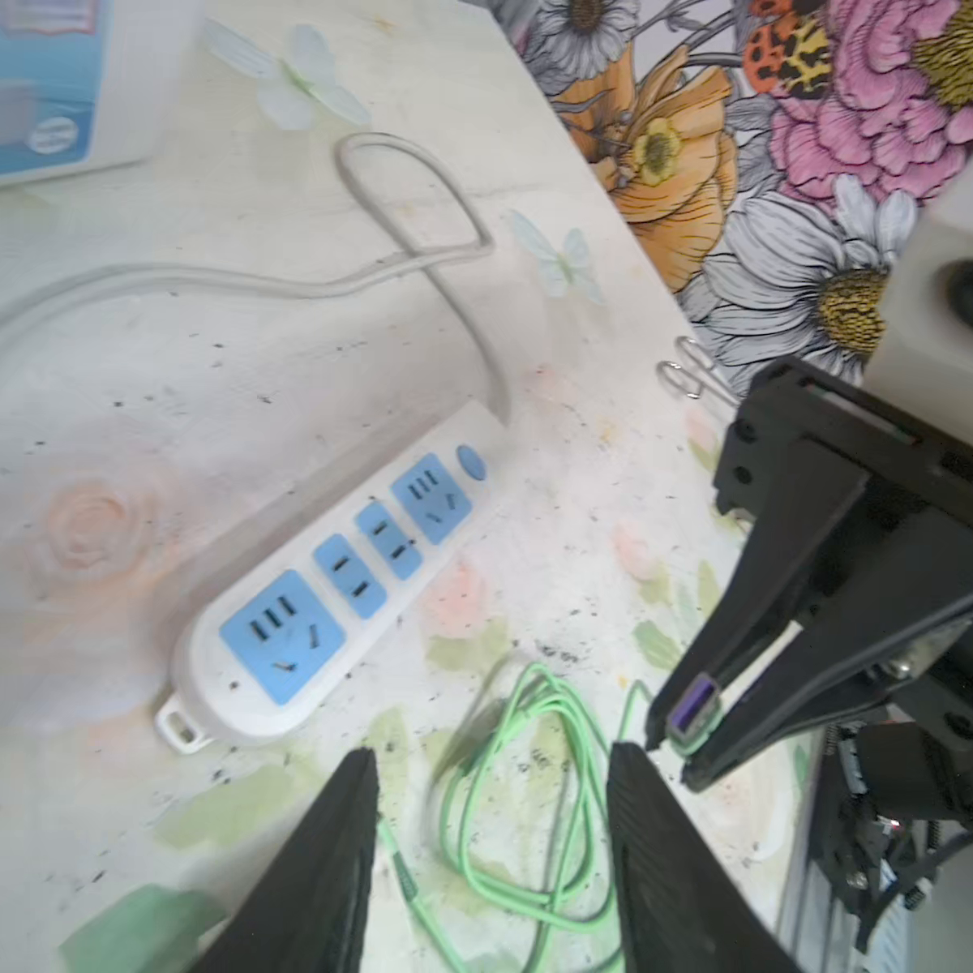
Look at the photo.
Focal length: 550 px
(1) Give me the range from the camera to the power strip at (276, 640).
Solution: about 19.7cm
(2) Is the power strip to your left, gripper-wise? Answer yes or no.
Solution: yes
